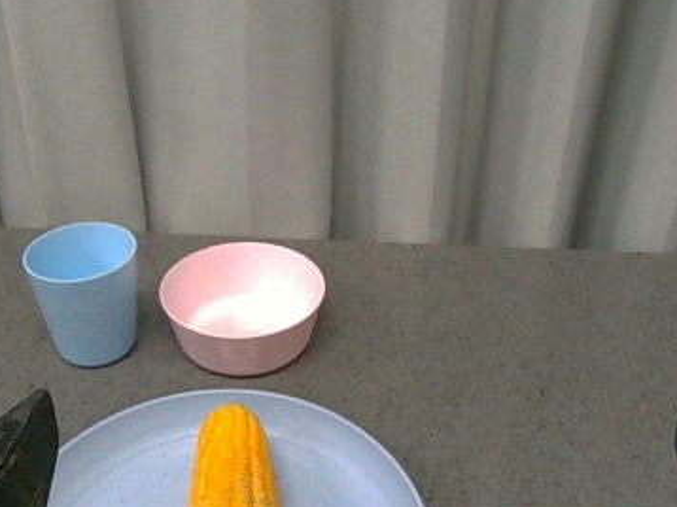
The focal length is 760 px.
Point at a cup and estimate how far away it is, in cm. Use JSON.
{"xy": [76, 250], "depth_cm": 56.2}
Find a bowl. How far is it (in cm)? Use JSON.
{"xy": [241, 301], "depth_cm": 60.6}
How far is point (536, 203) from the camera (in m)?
0.683
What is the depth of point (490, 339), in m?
0.571
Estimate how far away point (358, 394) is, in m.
0.520
